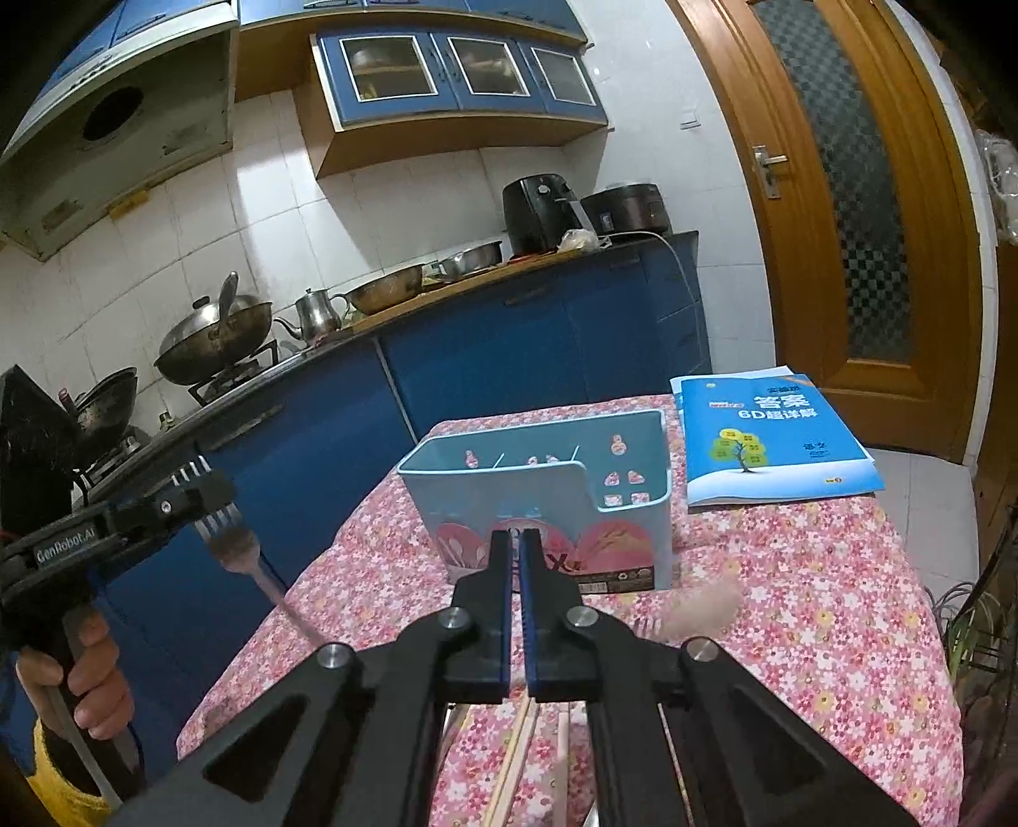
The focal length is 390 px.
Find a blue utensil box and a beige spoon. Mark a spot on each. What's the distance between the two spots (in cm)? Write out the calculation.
Blue utensil box: at (540, 495), depth ≈ 23.7 cm
Beige spoon: at (699, 611), depth ≈ 21.6 cm
Gap in the image plane ≈ 13.0 cm
Depth gap = 23.7 - 21.6 = 2.1 cm
Distance = √(gap in the image plane² + depth gap²) = √(13.0² + 2.1²) = 13.2 cm
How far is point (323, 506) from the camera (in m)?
0.663
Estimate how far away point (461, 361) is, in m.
0.784
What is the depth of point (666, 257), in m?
1.142
